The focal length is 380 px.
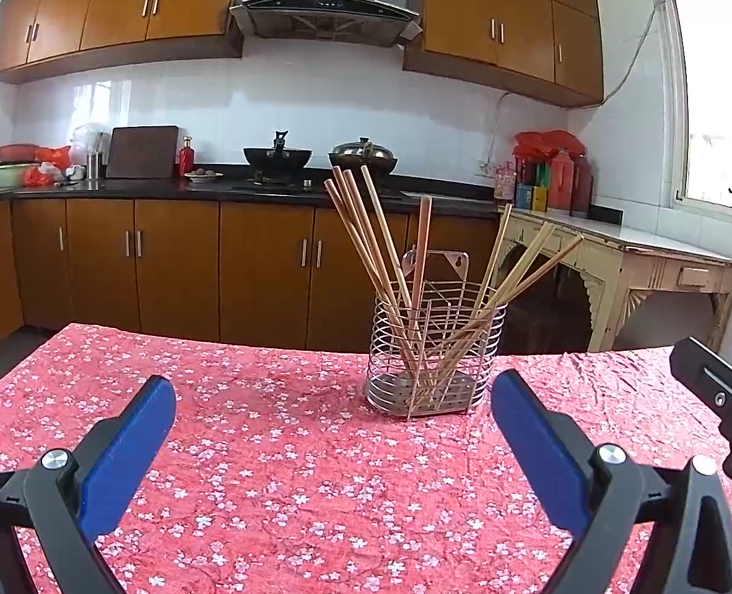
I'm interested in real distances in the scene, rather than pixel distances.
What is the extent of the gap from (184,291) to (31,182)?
1159 millimetres

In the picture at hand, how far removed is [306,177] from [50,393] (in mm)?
1580

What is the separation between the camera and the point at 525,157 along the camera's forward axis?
1.927 metres

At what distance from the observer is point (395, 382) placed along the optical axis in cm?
43.4

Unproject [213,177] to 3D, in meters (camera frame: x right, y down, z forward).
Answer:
(-0.755, -0.593, 1.735)

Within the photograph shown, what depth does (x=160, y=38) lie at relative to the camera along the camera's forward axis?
4.126 feet

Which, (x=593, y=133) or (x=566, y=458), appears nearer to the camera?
(x=566, y=458)

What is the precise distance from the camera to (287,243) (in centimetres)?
146.5

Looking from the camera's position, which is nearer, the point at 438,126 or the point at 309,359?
the point at 309,359

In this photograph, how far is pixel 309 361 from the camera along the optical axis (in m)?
0.494

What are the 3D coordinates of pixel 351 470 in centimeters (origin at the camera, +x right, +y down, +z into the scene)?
(-1.0, 15.4, 31.4)

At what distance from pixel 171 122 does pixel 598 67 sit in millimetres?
2423

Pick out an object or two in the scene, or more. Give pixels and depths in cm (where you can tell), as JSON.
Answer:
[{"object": "wire holder", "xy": [431, 359]}, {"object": "crinkled red floral cloth", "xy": [273, 483], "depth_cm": 28.5}]

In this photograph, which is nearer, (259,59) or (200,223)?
(200,223)

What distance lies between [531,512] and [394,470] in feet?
0.432

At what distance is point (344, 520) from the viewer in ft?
0.850

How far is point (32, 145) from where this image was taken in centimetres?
139.5

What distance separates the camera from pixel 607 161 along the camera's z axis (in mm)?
1712
